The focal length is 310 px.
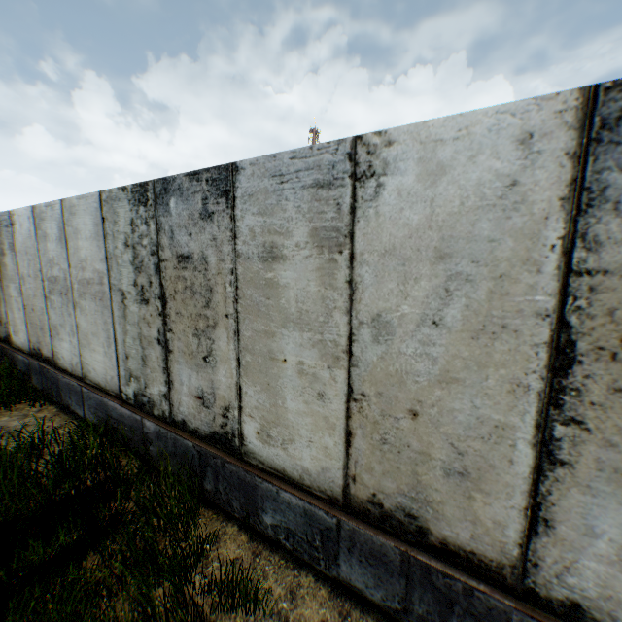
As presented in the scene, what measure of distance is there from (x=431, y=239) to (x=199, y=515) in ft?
12.7

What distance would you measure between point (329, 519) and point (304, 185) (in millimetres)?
2812

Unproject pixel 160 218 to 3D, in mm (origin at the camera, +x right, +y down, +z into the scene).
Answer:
(-1677, -1036, 3473)

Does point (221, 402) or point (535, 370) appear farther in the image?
point (221, 402)

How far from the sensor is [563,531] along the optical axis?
1.81 metres

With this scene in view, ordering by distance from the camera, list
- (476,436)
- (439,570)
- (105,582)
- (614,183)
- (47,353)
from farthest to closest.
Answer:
(47,353)
(105,582)
(439,570)
(476,436)
(614,183)

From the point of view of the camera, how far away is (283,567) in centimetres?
303

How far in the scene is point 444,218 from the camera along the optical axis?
1917mm

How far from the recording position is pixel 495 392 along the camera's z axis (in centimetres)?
190

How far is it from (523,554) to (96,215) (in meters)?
5.59

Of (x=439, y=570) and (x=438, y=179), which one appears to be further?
(x=439, y=570)

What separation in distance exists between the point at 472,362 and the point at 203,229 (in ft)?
8.70

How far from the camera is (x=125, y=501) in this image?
3822mm

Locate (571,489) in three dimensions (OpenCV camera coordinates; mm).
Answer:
(1474, 1007, 1757)

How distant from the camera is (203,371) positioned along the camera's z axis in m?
3.44

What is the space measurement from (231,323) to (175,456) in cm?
213

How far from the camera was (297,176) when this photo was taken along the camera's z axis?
244cm

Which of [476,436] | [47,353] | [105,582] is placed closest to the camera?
[476,436]

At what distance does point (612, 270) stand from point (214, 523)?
4.17 metres

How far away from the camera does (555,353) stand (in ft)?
5.61

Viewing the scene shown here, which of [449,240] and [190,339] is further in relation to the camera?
[190,339]

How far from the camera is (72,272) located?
16.1 ft

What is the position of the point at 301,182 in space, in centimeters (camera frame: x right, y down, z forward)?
(-7, -101, 243)
